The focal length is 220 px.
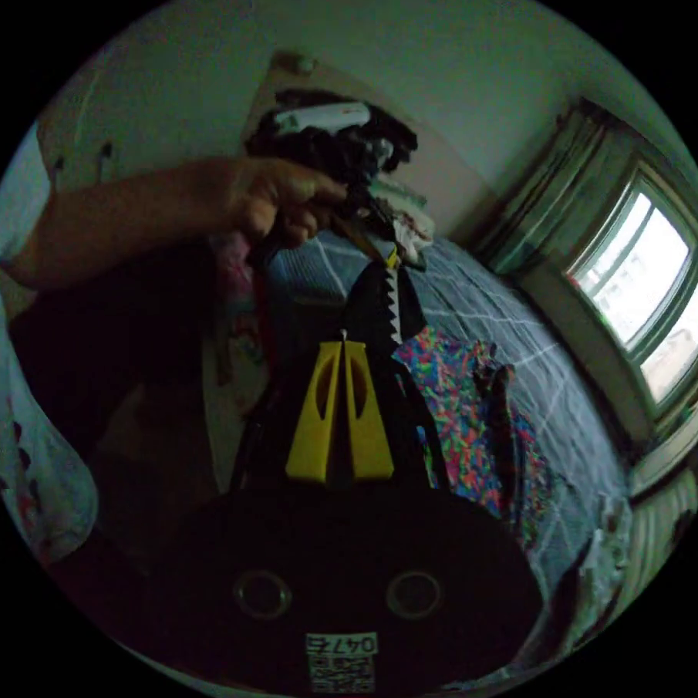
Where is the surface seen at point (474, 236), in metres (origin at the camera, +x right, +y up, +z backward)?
(1.371, 1.220, -1.948)

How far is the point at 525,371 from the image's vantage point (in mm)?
701

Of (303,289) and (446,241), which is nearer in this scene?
(303,289)

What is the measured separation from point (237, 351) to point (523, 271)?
2735mm

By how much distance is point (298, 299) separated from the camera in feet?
1.27

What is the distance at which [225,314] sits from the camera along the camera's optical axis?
0.33m

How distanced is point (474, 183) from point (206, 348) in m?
2.33

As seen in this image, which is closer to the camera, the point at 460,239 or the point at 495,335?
the point at 495,335

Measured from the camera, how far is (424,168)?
128.5 centimetres

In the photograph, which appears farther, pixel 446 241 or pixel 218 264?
pixel 446 241

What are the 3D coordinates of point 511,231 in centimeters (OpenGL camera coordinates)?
(161.7, 115.5, -160.6)

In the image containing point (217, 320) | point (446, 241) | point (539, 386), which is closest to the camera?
point (217, 320)

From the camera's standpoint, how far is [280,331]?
333 millimetres

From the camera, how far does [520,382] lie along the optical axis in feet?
2.04

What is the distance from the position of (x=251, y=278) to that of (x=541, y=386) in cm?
110.6

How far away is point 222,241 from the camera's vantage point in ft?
1.41

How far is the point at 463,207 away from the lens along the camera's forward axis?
5.413 ft

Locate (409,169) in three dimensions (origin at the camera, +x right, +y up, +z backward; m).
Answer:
(0.462, 1.360, -1.276)

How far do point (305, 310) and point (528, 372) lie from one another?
895 millimetres

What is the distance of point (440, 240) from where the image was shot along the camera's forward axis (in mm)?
1529

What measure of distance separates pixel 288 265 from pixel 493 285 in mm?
1568

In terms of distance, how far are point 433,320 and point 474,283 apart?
2.561 feet

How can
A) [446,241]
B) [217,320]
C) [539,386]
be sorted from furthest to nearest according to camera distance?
[446,241] > [539,386] > [217,320]
